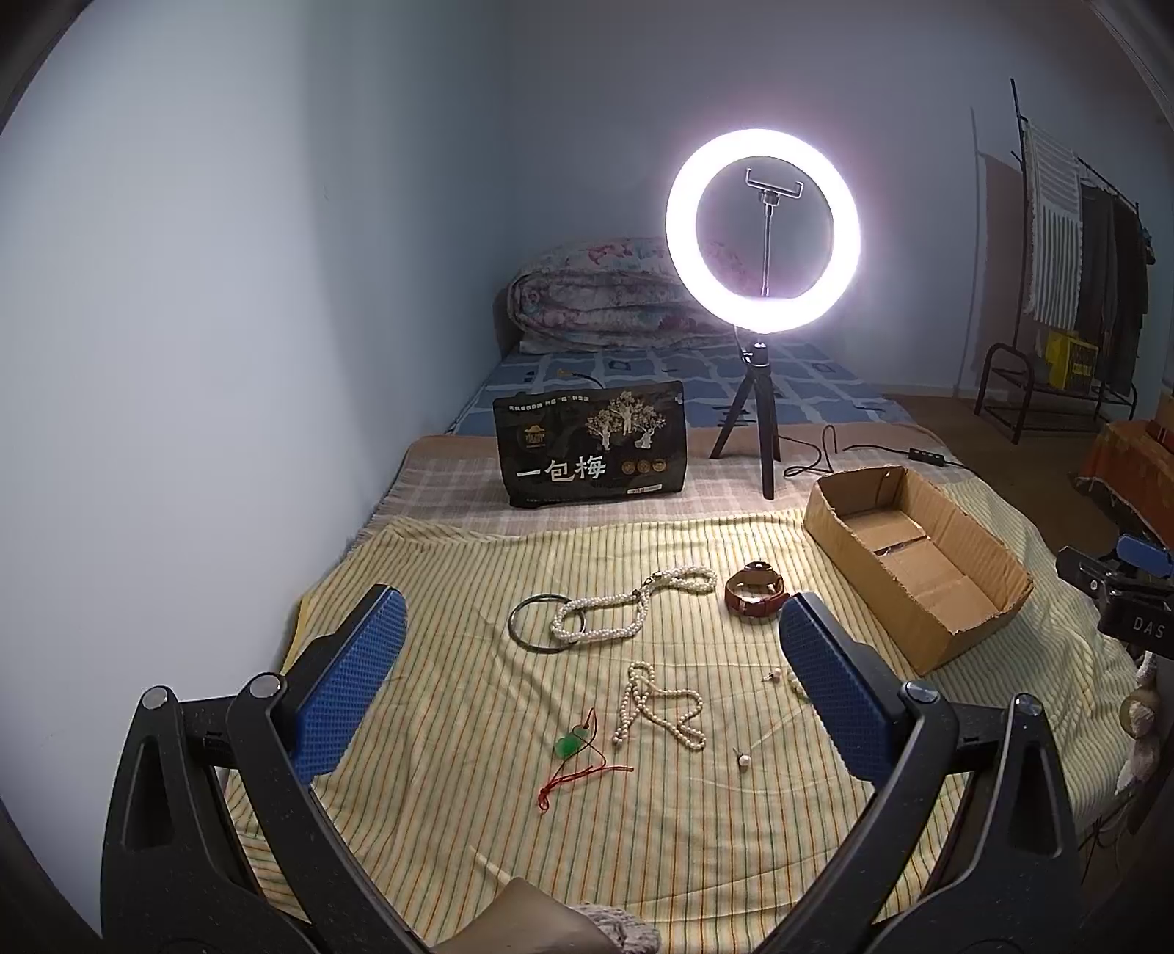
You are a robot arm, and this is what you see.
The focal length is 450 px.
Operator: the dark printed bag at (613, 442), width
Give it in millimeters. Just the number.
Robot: 142
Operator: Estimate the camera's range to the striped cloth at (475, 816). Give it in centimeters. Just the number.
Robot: 23.7
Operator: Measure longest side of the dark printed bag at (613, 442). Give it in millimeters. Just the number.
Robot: 235
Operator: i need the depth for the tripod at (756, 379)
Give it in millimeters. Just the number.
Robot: 564
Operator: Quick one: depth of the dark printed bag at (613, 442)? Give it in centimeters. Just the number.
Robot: 56.4
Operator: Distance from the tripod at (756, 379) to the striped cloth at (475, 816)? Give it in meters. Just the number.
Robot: 0.570
